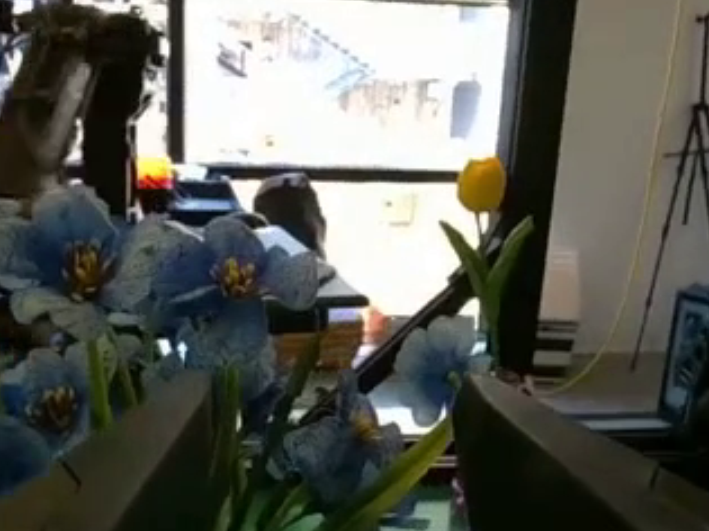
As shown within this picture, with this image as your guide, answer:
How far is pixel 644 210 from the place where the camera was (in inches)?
135.56

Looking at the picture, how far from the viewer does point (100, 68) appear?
0.508 metres

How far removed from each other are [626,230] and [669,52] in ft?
2.565

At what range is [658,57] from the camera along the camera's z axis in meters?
3.300

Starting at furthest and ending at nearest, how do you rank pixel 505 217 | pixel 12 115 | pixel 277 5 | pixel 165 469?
pixel 277 5, pixel 505 217, pixel 12 115, pixel 165 469

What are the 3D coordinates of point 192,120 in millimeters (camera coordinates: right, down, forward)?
(-752, -668, 3305)

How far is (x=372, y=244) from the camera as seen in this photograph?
11.487 feet

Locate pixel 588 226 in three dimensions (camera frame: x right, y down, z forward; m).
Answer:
(1.045, -0.177, 3.440)

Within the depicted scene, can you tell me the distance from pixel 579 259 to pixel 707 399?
9.038ft

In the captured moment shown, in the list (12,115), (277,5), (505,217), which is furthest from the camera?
(277,5)

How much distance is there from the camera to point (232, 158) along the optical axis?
3.372 metres

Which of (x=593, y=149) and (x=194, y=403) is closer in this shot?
(x=194, y=403)

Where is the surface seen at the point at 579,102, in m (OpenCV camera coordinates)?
(0.968, -0.711, 3.316)

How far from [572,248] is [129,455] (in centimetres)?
352.7

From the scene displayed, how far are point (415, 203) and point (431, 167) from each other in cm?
18.9

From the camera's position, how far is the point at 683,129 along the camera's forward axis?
11.135 feet

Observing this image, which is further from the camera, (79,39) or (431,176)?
(431,176)

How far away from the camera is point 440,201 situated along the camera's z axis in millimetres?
3521

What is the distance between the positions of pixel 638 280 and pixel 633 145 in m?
0.617

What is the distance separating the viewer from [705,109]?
3.370 metres

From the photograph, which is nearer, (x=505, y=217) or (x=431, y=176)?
(x=505, y=217)

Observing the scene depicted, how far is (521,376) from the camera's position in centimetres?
70.9

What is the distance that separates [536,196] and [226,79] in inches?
111.37
